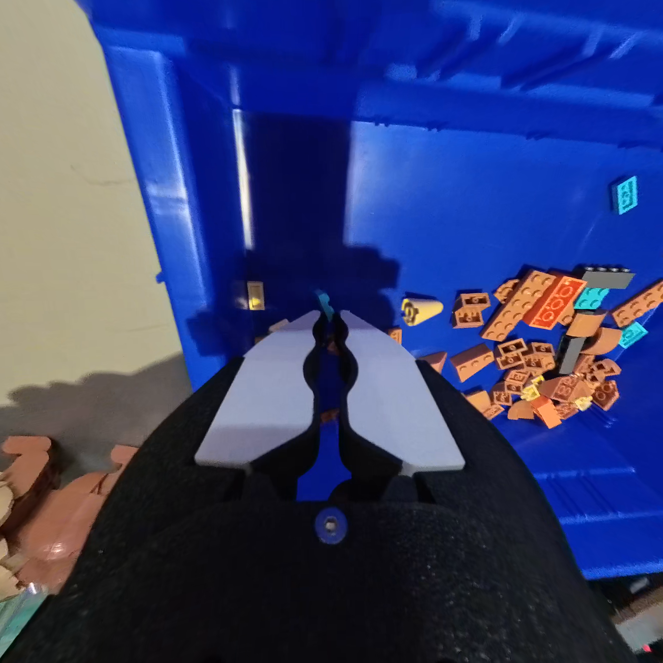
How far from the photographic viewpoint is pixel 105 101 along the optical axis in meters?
0.106

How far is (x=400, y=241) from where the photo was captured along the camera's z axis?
14.3 centimetres

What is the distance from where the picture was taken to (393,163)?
4.88 inches

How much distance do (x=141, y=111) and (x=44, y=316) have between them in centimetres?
13.9

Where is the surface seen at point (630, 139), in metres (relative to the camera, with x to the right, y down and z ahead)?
(0.125, -0.080, 0.116)

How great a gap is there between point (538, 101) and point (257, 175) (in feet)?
0.332

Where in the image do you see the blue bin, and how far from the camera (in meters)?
(466,201), 0.136 meters

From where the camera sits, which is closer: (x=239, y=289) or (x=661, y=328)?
(x=239, y=289)

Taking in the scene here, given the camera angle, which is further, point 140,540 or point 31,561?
point 31,561

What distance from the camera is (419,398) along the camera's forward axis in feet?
0.268

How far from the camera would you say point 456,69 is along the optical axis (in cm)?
6.7

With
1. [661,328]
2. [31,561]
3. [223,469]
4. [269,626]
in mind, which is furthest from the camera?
[661,328]

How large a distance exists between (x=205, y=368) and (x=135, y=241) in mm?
74

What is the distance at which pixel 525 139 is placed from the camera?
12.4cm

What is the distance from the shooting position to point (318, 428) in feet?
0.241

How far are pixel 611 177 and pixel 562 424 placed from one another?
181mm

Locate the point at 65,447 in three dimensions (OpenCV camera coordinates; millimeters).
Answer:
(-191, 83, 200)

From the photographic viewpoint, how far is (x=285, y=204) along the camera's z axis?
12.9 centimetres
